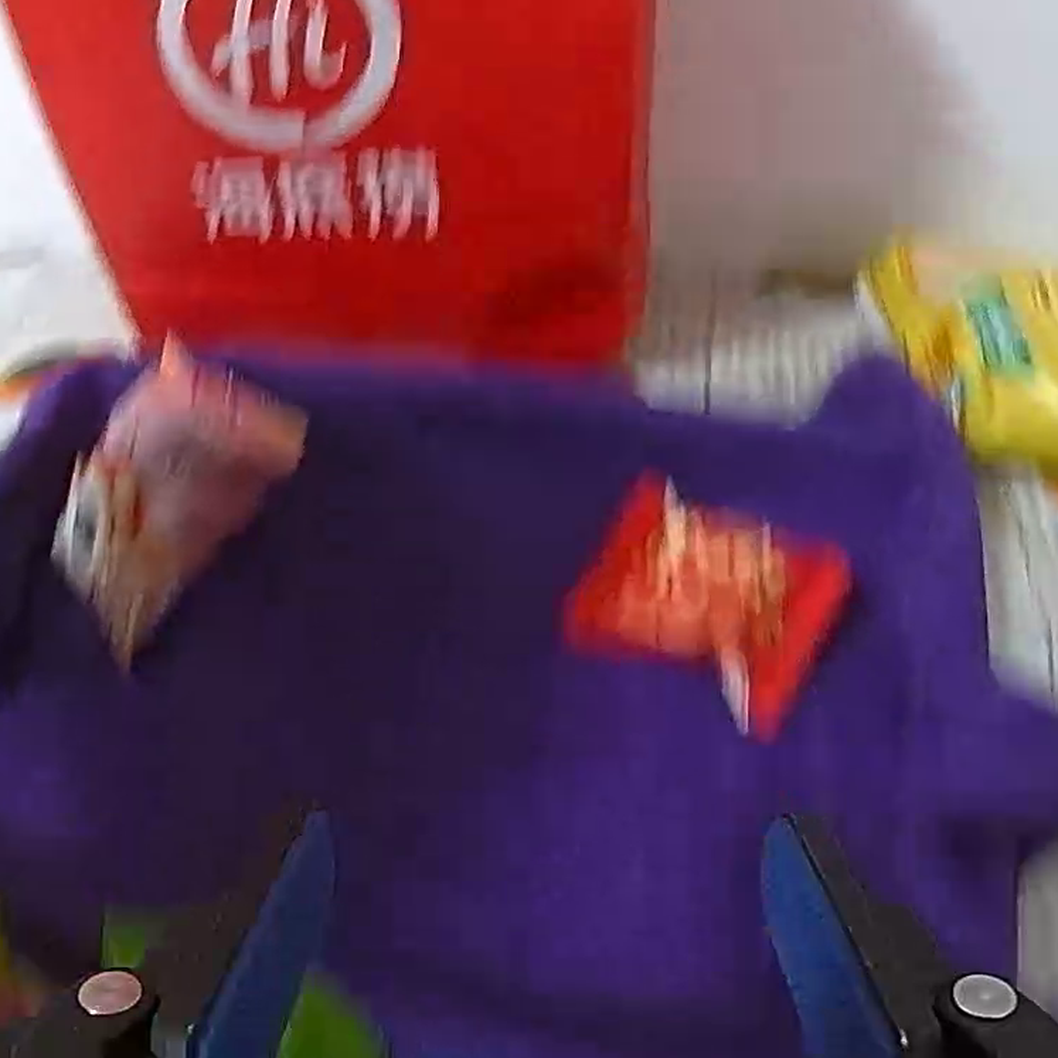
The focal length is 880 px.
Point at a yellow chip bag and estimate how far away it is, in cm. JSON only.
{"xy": [1044, 366], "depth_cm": 28.1}
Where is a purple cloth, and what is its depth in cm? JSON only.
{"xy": [548, 826], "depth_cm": 22.3}
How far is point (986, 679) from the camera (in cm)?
20.8
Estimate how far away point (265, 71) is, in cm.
23.5
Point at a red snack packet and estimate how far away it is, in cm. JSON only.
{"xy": [690, 584], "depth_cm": 24.7}
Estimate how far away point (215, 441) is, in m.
0.245
